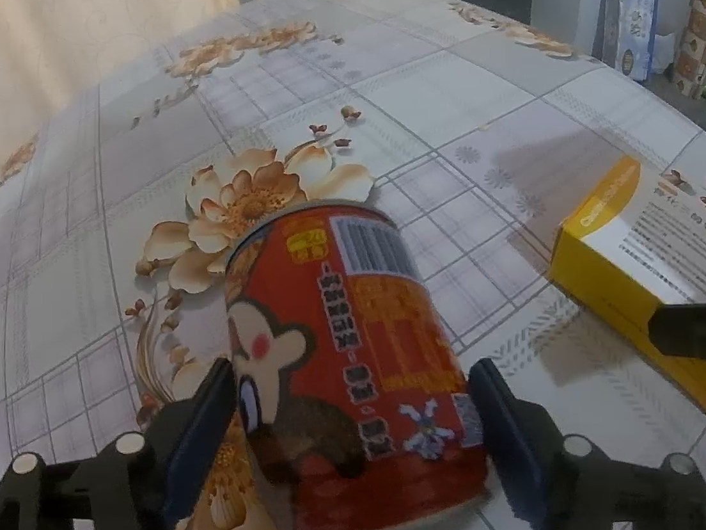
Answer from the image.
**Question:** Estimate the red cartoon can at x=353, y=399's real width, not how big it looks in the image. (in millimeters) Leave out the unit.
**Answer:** 58

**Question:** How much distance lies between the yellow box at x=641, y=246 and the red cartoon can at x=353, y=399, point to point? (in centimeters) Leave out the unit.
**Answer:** 12.7

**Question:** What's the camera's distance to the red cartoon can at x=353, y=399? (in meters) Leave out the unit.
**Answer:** 0.085

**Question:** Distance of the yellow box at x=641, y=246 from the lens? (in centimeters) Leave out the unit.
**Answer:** 12.3

